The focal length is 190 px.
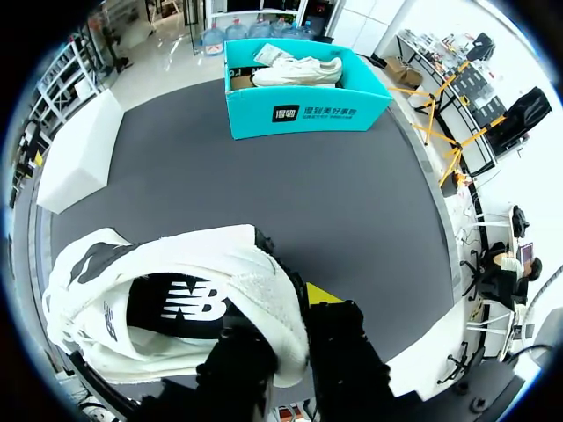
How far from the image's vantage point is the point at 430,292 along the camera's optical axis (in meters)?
0.426

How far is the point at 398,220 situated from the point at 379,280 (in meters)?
0.174

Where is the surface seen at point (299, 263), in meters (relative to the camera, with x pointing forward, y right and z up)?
(0.379, 0.011, -0.098)

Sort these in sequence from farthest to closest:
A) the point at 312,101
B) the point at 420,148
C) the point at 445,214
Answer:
the point at 420,148
the point at 445,214
the point at 312,101

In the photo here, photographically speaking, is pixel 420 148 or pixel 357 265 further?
pixel 420 148

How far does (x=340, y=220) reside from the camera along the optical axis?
0.419 meters

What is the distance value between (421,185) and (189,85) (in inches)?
33.78

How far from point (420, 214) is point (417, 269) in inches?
6.68

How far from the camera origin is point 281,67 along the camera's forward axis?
40.8 centimetres

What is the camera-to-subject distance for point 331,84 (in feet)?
1.590

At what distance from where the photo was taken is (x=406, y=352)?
14.57 inches

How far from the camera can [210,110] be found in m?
0.425

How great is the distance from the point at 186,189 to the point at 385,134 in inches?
24.06

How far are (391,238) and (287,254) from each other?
278 mm

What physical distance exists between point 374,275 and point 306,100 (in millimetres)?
431

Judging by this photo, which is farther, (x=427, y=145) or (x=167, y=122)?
(x=427, y=145)

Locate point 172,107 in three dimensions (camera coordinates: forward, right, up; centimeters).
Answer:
(40.6, -37.5, 33.6)

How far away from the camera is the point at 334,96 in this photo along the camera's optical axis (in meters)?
0.339

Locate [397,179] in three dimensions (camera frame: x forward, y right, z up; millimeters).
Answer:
(485, 308, 110)

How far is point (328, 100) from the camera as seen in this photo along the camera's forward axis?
0.350 meters

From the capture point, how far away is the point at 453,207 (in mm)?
1586

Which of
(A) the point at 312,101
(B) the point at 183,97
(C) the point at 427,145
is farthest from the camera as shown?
(C) the point at 427,145
